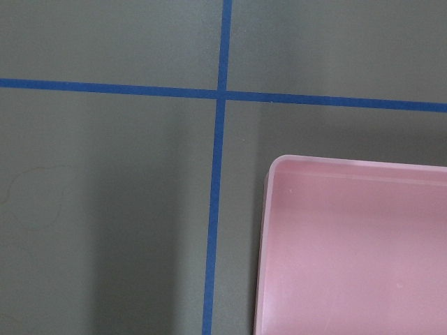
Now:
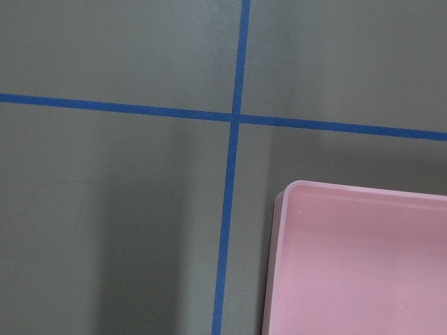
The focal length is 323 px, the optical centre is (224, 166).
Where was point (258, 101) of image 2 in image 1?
[245, 76]
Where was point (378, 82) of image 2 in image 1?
[372, 52]
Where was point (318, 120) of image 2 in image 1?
[308, 94]
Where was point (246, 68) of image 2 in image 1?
[231, 41]
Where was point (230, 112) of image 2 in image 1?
[215, 88]
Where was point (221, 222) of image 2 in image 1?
[209, 205]
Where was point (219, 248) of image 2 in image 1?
[208, 232]
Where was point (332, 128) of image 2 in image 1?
[323, 103]
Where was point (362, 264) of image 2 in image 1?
[357, 244]
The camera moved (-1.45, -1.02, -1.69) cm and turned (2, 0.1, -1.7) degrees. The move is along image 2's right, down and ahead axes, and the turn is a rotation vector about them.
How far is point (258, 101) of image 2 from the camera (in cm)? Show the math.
In image 1: (245, 76)
Lens distortion: small
Without the rotation = (245, 76) rotated by (-2, -0.1, 1.7) degrees = (247, 89)
Shift in y = 89 - 101 = -12 px
Pixels from centre = 89 - 166 = -77 px
Depth = (focal length * move down - pixels from centre * move ahead) / shift = (323 * (-1.02) - (-77) * (-1.69)) / (-12) = (-329.46 - 130.13) / (-12) = -459.59 / (-12) = 38.3 cm
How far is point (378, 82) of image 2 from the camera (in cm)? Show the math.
In image 1: (372, 52)
Lens distortion: small
Without the rotation = (372, 52) rotated by (-2, -0.1, 1.7) degrees = (373, 69)
Shift in y = 69 - 82 = -13 px
Pixels from centre = 69 - 166 = -97 px
Depth = (focal length * move down - pixels from centre * move ahead) / shift = (323 * (-1.02) - (-97) * (-1.69)) / (-13) = (-329.46 - 163.93) / (-13) = -493.39 / (-13) = 38.0 cm
